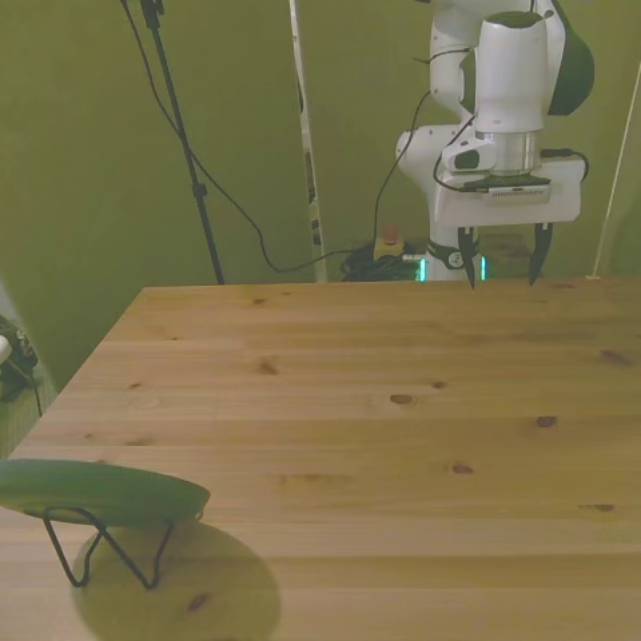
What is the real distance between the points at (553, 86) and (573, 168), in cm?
11.5
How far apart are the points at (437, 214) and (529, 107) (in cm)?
17.2
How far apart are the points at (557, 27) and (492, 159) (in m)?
0.24
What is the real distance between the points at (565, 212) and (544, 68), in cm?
18.6
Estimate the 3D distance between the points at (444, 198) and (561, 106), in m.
0.21
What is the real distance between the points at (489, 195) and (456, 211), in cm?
4.9
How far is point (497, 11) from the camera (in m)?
0.80
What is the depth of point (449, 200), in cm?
69.9
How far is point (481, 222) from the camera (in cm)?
71.2
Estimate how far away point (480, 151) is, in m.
0.65
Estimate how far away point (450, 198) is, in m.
0.70
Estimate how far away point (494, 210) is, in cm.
70.3
